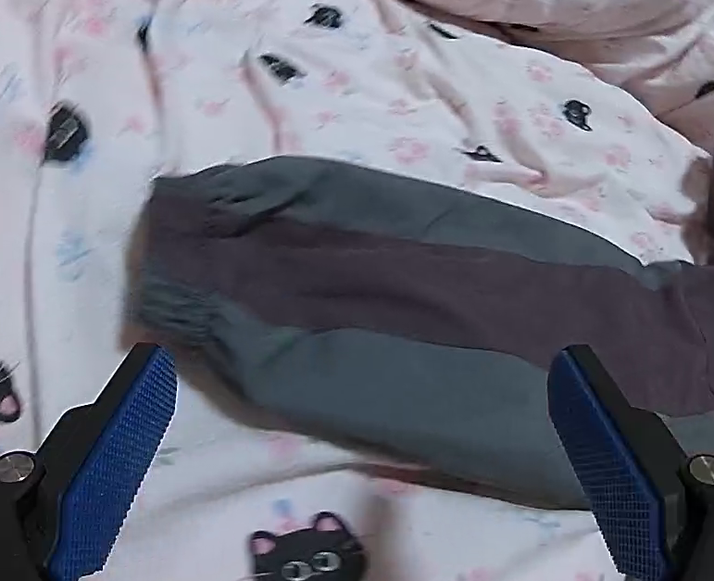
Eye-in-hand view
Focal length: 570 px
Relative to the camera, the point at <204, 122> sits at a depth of 10 in.
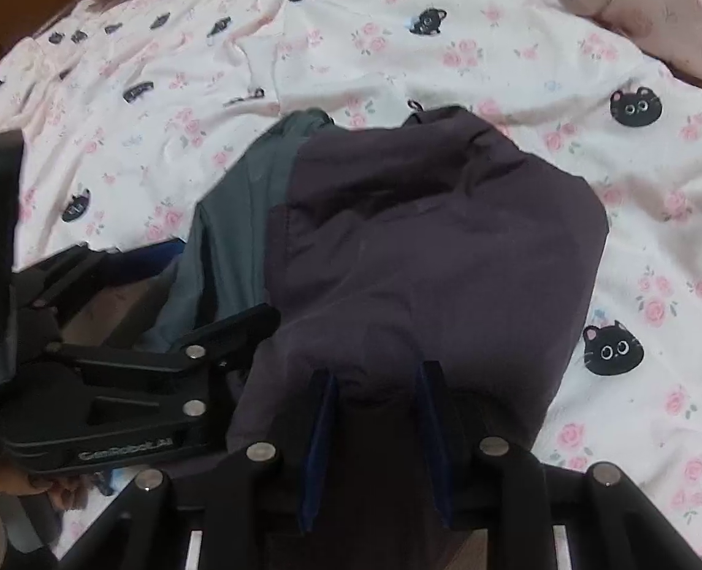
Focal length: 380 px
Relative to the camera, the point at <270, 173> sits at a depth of 6 in.
